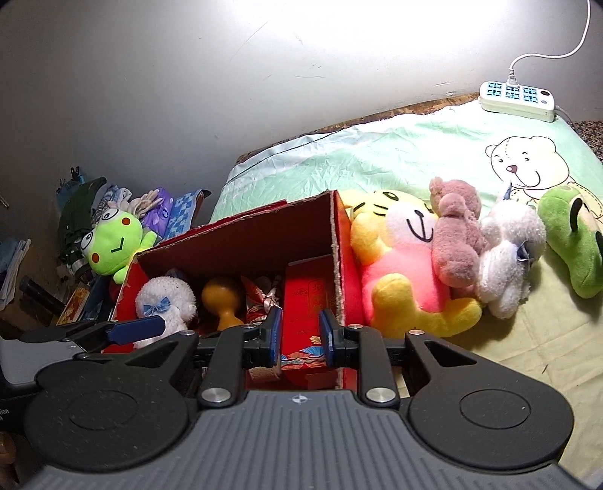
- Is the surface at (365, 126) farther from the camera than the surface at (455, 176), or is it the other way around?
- the surface at (365, 126)
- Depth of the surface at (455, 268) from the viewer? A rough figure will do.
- about 21 centimeters
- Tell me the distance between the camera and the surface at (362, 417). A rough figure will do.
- about 5 centimeters
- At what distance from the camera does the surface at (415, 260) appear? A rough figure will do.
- about 25 centimeters
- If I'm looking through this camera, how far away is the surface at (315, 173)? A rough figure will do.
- about 52 centimeters
